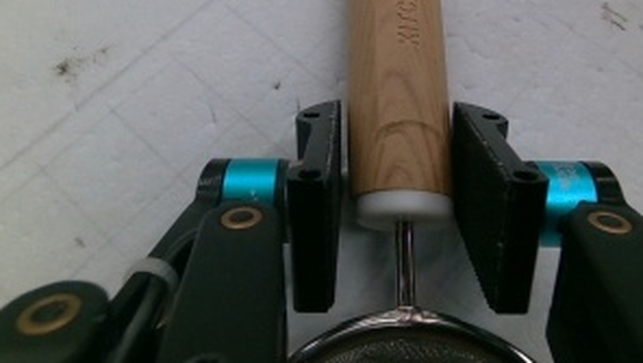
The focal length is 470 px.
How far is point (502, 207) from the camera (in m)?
0.07
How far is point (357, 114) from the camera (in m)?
0.09
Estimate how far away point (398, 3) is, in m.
0.10
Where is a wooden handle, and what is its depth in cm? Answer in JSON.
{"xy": [398, 81], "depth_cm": 8.9}
